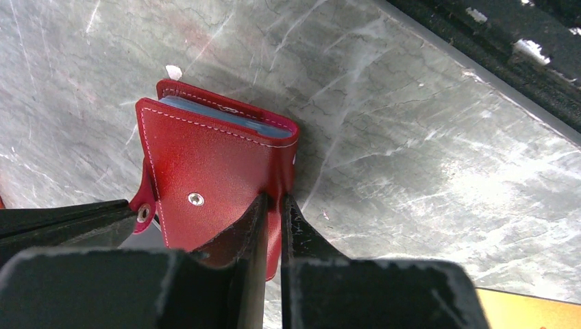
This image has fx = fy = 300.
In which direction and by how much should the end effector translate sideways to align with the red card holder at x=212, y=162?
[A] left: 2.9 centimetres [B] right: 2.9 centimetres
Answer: A
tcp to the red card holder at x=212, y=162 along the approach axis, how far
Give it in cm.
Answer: 0.6 centimetres
